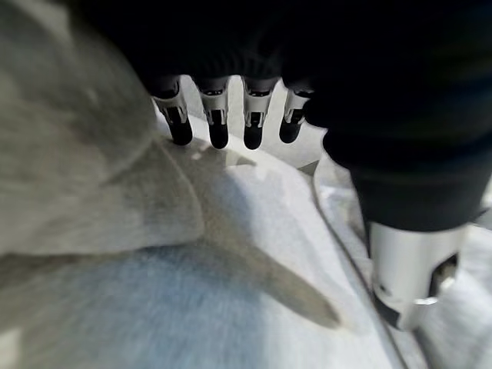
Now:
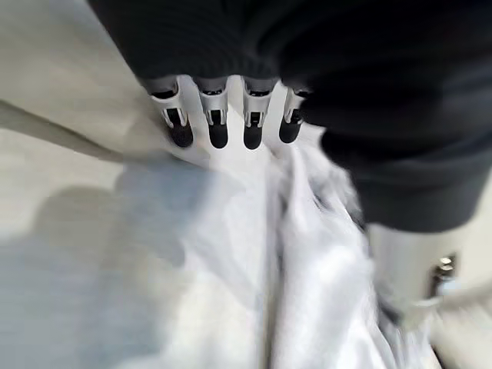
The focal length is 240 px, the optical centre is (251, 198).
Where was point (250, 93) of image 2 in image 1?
on the gripper
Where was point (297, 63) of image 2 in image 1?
on the gripper
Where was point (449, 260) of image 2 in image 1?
on the gripper
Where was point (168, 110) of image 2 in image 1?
on the gripper
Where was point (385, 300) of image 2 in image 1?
on the gripper
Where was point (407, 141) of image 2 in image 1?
on the gripper
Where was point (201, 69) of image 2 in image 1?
on the gripper
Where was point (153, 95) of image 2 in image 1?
on the gripper
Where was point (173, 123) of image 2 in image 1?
on the gripper
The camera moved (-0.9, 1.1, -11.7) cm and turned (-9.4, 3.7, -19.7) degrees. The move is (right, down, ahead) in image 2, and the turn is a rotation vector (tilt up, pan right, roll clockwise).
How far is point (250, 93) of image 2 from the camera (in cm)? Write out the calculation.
In image 1: it moves with the camera, so can't triangulate
Depth ≈ 13.1 cm
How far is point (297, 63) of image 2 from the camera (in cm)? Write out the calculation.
In image 1: it moves with the camera, so can't triangulate
Depth ≈ 6.0 cm
